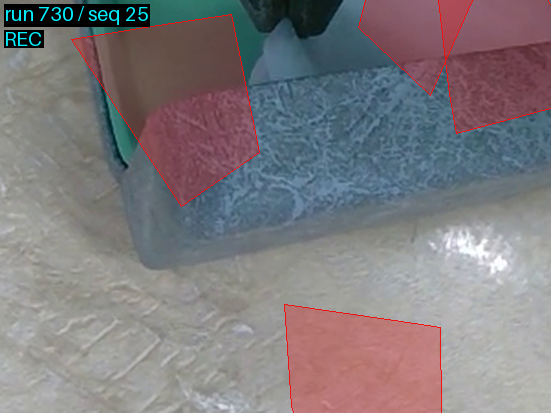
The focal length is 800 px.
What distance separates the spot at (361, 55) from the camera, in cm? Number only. 16.3
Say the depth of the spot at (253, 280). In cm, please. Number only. 17.7
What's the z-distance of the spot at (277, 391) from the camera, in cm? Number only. 17.5
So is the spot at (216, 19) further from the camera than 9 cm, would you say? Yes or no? Yes.
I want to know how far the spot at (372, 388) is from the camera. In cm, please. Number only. 18.0
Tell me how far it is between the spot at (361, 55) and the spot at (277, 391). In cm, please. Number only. 7.4
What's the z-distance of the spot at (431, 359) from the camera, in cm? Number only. 18.5
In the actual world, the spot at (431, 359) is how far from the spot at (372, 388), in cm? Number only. 1.6
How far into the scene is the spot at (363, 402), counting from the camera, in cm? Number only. 17.9
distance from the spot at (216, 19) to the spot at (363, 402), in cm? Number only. 9.1
